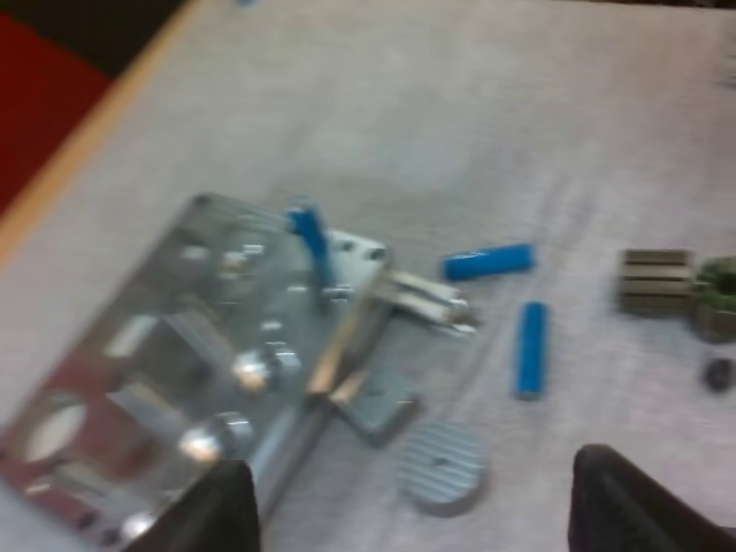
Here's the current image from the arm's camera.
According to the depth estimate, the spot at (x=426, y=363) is 47.8 centimeters from the camera.
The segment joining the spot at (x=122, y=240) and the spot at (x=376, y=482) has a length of 33.7 centimeters.
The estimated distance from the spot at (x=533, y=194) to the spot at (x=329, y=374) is 21.3 centimeters.
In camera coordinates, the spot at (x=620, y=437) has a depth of 41.6 centimeters.
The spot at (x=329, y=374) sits 44.5 centimeters from the camera.
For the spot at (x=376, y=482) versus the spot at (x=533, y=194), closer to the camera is the spot at (x=376, y=482).
